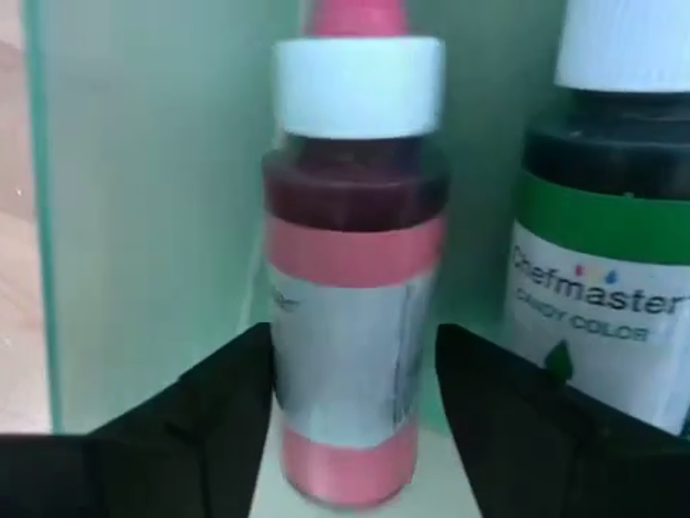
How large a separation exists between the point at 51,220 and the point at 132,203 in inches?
1.15

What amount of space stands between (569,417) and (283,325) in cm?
4.9

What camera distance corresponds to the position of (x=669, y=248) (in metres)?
0.072

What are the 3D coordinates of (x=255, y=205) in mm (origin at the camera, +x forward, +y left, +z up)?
(116, 23, 14)

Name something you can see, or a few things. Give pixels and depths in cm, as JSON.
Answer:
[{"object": "green label", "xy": [618, 311], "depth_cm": 7.6}, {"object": "pink bottle", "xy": [350, 259], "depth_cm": 8.0}]

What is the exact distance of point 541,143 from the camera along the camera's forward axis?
0.260 ft

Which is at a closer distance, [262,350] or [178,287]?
[262,350]

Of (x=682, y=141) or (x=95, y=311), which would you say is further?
(x=95, y=311)

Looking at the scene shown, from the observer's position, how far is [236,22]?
0.325 ft

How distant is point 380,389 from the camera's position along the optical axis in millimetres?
91

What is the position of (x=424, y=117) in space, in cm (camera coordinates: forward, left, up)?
(7.8, -1.3, 2.3)

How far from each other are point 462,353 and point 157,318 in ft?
0.302

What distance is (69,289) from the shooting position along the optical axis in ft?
0.457

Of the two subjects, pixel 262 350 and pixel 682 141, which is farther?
pixel 262 350

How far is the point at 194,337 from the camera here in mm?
139

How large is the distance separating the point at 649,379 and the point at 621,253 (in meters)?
0.023

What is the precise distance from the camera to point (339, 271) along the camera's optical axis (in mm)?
81

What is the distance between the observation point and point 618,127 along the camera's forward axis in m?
0.071
